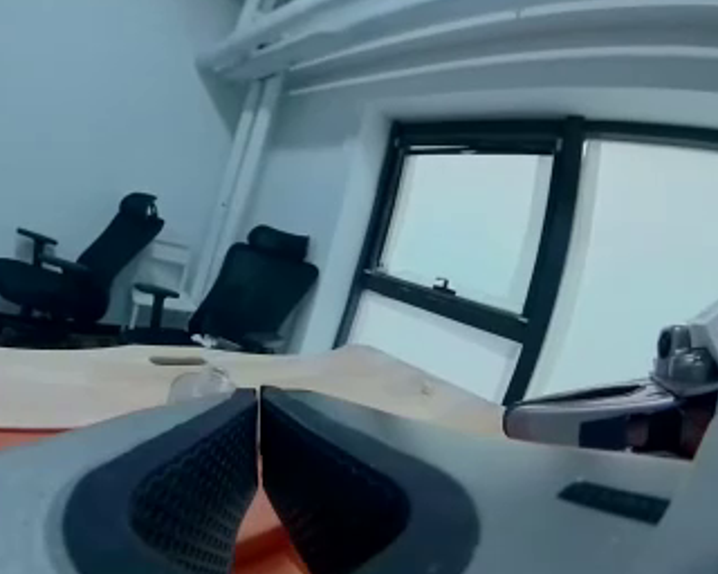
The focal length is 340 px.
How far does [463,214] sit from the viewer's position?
1687 mm

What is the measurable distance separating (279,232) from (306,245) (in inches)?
6.48

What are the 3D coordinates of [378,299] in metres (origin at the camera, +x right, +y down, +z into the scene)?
(0.102, 0.066, 1.893)

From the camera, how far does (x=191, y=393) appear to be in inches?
9.54

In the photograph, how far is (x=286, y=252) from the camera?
1714 millimetres

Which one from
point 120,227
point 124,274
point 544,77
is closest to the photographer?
point 544,77

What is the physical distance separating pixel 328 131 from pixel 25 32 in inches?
71.49

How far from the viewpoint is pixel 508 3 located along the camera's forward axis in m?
0.99

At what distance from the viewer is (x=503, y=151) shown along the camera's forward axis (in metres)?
1.55

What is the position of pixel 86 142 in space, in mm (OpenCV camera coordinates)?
(-1478, -782, 1353)

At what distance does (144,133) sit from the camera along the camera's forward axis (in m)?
1.61

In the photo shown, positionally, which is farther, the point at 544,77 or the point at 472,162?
the point at 472,162

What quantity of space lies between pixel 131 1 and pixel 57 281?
1.75 meters

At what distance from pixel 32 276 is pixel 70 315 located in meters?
0.28

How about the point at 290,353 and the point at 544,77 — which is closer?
the point at 544,77

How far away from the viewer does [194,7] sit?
1.57 metres

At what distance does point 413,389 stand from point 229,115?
209.6 cm

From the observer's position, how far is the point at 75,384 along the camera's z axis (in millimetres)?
360

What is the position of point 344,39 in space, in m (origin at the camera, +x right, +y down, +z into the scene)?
(-0.001, -1.151, 1.366)

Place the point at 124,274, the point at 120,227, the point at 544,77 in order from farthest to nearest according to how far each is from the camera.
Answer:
the point at 124,274 > the point at 120,227 > the point at 544,77

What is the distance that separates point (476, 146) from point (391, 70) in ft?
1.85

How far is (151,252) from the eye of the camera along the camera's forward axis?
1860 millimetres

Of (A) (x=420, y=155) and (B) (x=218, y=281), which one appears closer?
(B) (x=218, y=281)
